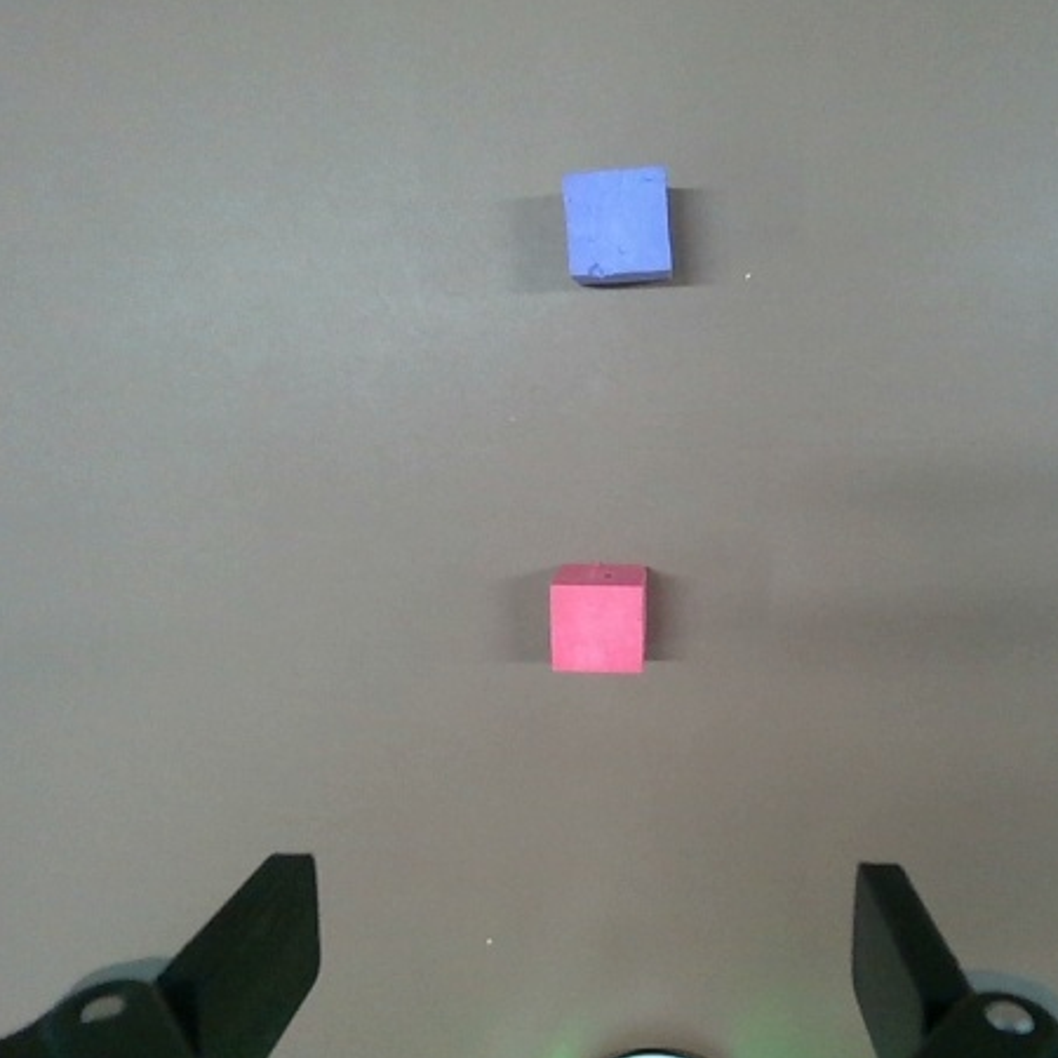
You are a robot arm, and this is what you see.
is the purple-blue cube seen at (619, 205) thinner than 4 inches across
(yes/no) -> Yes.
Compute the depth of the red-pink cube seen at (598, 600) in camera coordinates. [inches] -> 23.1 inches.
